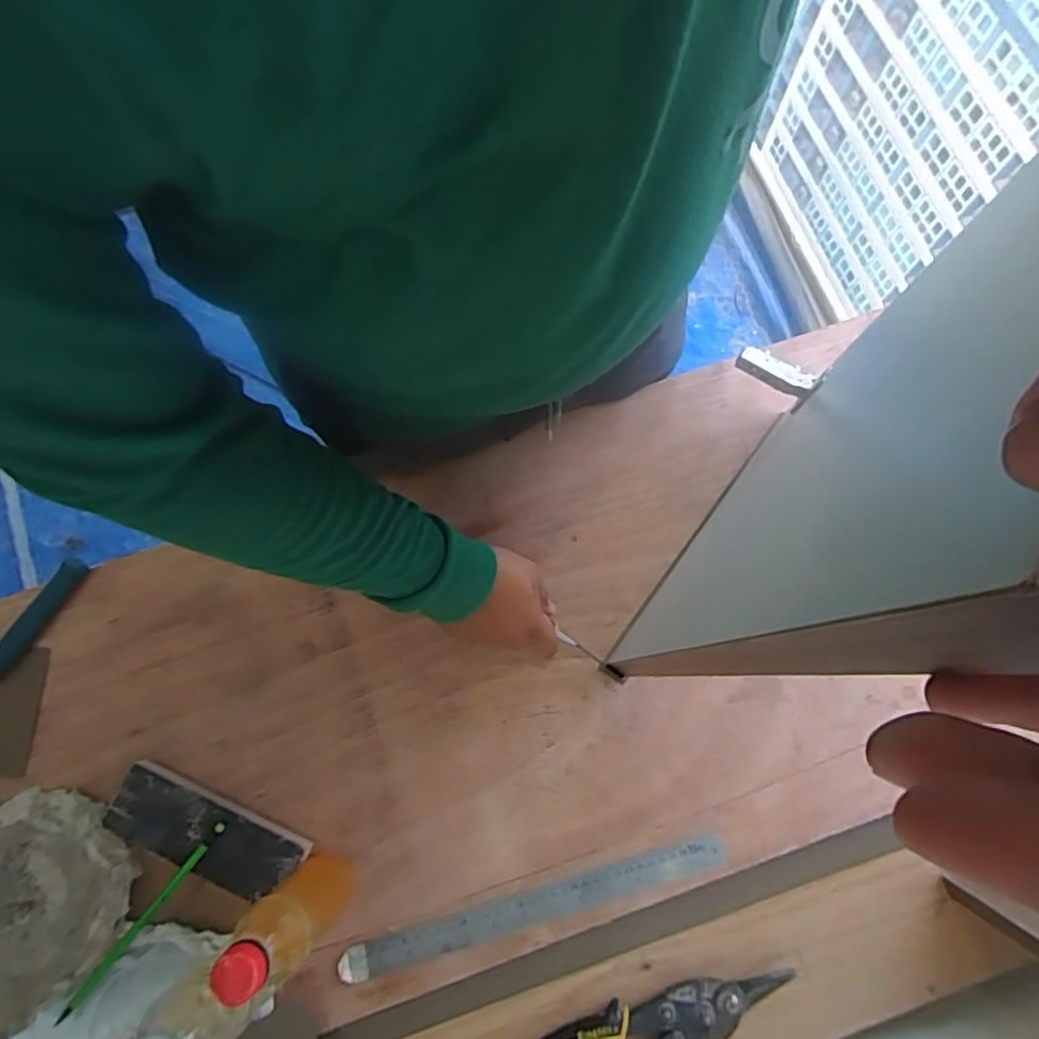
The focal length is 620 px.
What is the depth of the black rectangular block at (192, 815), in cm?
53.6
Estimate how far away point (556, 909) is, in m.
0.54
